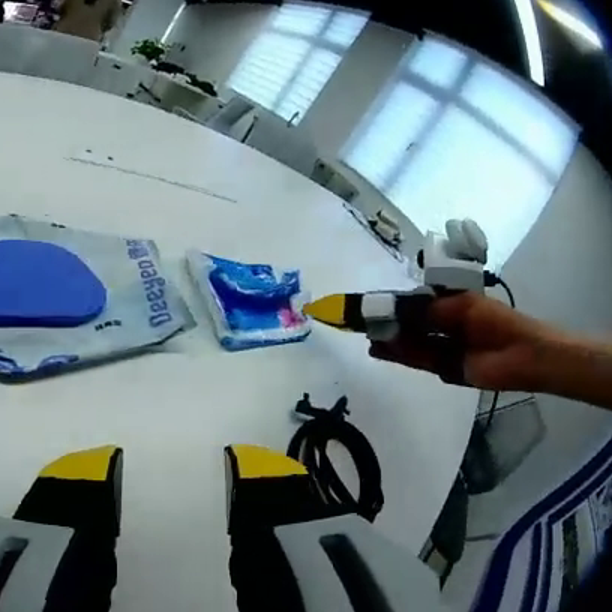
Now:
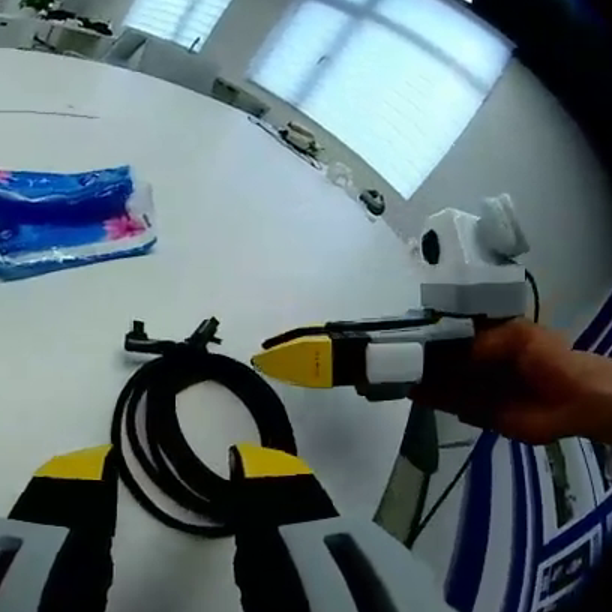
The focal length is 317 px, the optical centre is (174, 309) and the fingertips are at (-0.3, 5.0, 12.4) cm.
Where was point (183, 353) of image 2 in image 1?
[328, 417]
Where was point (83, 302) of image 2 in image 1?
[273, 374]
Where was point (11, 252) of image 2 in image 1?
[232, 330]
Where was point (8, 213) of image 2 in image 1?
[226, 298]
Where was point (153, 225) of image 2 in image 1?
[308, 319]
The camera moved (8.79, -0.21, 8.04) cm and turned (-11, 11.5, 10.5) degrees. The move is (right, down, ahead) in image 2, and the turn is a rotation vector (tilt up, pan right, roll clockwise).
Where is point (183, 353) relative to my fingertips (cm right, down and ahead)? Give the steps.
Same point in image 1: (328, 417)
Lens distortion: too large to triangulate
Depth by eye ~ 17.4 cm
Right of the camera = (x - centre x) * depth / focal length = (183 - 174) * 17.4 / 317 = 0.5 cm
Down from the camera = (y - centre y) * depth / focal length = (353 - 309) * 17.4 / 317 = 2.4 cm
From the fingertips = (right, down, depth) - fingertips = (0.5, 2.4, 17.4) - (-0.3, 5.0, 12.4) = (0.8, -2.6, 5.0) cm
If I closed now, would that point be between the fingertips? no
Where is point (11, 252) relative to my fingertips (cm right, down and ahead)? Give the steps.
Same point in image 1: (232, 330)
Lens distortion: too large to triangulate
Depth by eye ~ 16.8 cm
Right of the camera ~ -9.7 cm
Down from the camera ~ -3.3 cm
From the fingertips = (right, down, depth) - fingertips = (-9.7, -3.3, 16.8) - (-0.3, 5.0, 12.4) = (-9.4, -8.3, 4.4) cm
If I closed now, would that point be between the fingertips? no
